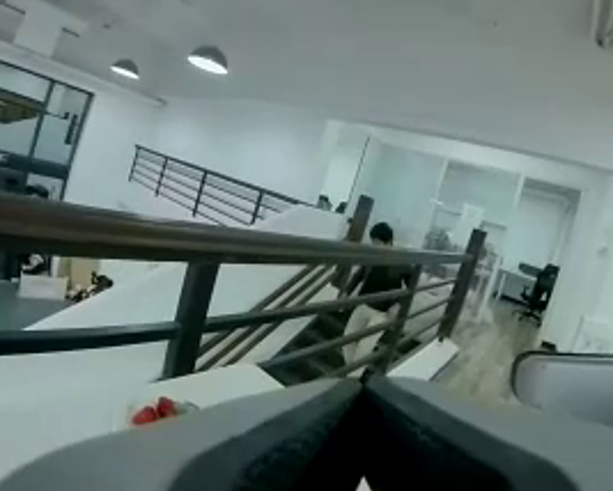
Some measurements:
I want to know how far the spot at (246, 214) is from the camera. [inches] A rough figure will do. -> 218 in
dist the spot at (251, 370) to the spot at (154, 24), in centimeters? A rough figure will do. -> 622 cm
